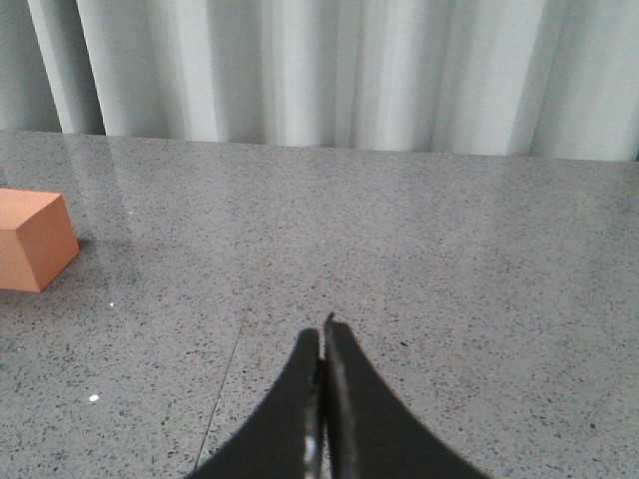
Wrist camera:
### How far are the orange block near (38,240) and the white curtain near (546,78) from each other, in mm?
596

